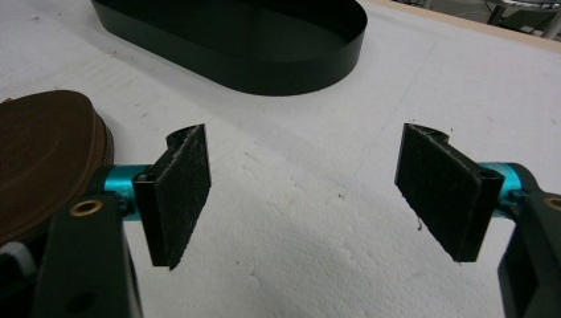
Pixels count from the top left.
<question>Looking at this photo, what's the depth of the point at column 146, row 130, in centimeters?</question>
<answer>19.4 centimeters</answer>
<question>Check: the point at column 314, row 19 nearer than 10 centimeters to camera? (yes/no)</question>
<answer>no</answer>
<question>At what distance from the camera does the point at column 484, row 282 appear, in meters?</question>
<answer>0.127 meters</answer>
